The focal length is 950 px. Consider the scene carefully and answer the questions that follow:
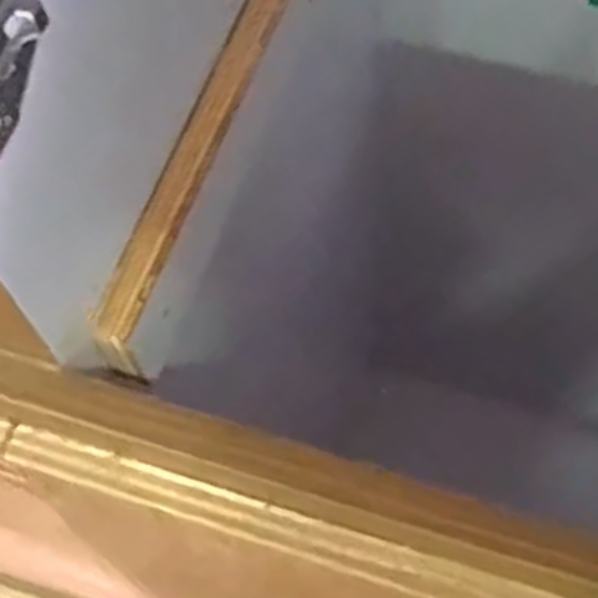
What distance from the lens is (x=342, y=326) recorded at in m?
1.214

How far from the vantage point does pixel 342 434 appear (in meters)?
1.256

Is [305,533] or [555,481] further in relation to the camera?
[555,481]

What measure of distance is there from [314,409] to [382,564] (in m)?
0.897

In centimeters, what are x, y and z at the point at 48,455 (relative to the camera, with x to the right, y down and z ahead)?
(-10.7, 6.8, 40.4)

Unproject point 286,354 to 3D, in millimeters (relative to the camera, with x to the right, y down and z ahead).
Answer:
(-16, 75, 1225)

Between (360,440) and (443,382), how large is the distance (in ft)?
0.445

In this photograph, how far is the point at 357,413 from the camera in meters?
1.262

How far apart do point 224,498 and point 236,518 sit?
0.033 feet

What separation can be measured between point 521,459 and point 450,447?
0.094 meters

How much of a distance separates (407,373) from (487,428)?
0.427 feet

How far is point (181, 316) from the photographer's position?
3.887 ft

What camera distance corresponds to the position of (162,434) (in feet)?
1.255

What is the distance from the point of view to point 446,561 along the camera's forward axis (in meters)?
0.369

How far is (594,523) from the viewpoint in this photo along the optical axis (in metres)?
1.206

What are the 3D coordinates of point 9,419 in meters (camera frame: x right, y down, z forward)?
(-0.126, 0.054, 0.412)

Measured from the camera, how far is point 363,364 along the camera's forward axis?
124.3cm

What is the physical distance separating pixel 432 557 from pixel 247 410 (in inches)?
33.93

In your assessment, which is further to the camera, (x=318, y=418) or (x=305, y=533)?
(x=318, y=418)

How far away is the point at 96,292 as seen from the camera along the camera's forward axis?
0.407 metres
